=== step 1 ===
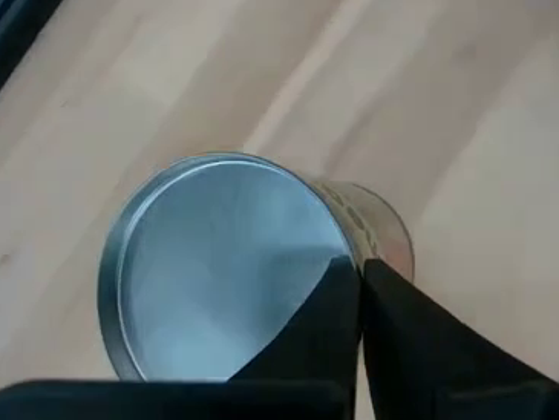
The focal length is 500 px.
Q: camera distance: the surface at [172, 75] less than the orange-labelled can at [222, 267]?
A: No
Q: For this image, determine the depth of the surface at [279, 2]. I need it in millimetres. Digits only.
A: 265
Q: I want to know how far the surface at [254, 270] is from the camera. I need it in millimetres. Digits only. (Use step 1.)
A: 120
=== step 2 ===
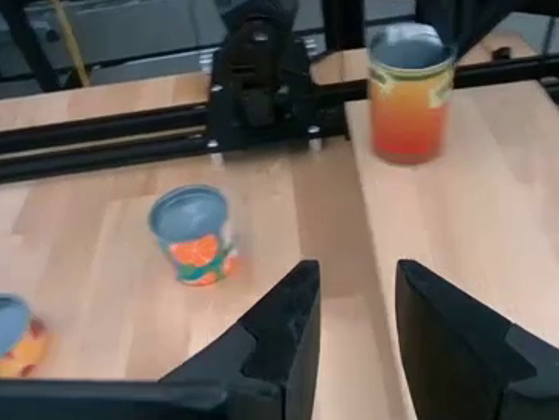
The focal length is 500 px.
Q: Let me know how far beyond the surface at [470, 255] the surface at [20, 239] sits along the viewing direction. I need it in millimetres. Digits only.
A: 134
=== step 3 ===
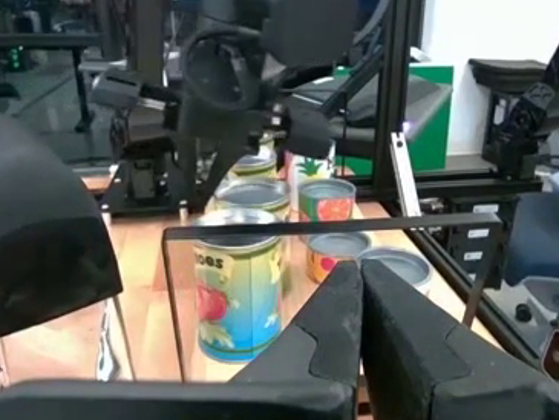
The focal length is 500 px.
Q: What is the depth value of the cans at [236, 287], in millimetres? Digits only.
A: 359
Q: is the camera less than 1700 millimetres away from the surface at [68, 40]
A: No
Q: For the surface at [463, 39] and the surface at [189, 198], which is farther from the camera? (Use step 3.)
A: surface at [463, 39]
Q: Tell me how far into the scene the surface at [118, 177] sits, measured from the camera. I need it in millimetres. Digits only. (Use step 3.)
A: 798
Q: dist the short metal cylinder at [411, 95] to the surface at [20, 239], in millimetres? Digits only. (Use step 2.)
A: 384
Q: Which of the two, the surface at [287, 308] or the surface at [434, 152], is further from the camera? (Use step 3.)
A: surface at [434, 152]
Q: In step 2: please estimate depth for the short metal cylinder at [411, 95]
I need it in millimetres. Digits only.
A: 373
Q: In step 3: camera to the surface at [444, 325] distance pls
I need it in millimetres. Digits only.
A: 73
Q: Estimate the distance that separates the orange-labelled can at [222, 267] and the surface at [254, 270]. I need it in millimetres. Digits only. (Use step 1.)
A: 8
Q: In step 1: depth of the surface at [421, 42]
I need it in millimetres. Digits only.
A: 247
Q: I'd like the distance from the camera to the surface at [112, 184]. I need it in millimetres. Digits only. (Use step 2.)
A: 529
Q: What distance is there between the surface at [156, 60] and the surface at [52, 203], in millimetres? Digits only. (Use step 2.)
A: 2007
